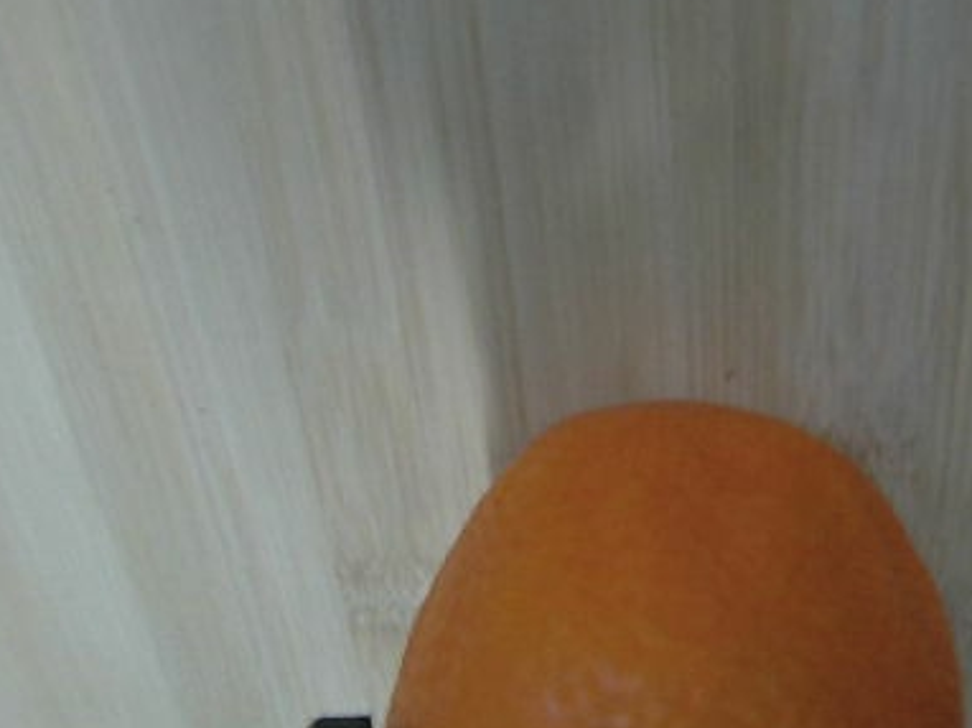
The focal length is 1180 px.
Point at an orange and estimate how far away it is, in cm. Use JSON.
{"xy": [675, 716], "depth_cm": 11.7}
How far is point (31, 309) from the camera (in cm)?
17.1
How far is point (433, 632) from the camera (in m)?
0.138
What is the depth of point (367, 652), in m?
0.200
